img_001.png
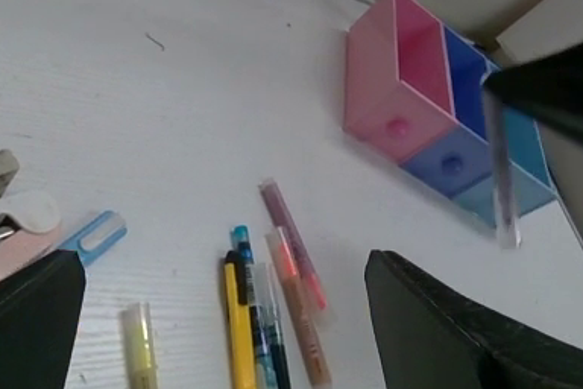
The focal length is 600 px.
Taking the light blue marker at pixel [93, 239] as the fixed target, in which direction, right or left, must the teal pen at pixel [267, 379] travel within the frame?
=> left
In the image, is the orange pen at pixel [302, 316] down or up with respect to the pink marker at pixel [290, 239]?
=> down
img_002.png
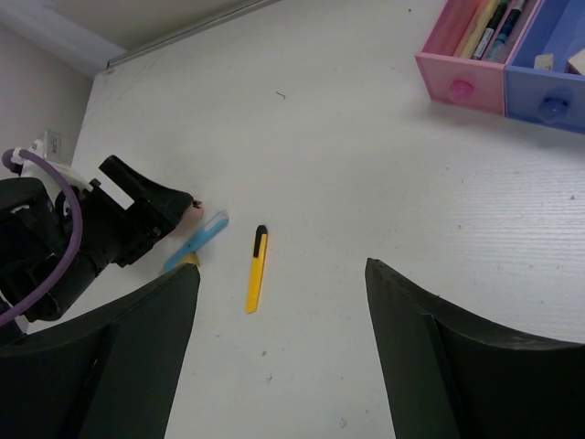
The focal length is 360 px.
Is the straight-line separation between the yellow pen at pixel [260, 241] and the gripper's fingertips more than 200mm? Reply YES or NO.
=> YES
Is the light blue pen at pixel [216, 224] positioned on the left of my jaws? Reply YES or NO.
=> YES
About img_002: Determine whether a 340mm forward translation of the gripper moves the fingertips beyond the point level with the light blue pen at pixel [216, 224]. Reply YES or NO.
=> YES
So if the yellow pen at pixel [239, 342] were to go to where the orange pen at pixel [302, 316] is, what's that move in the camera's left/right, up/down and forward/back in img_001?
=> 43mm to the right, 8mm up and 41mm forward
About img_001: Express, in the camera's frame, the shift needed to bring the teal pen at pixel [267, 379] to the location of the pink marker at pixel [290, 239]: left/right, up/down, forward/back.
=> 19mm to the right, 82mm up and 69mm forward
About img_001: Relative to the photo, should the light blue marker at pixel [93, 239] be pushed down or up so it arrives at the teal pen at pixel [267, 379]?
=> down
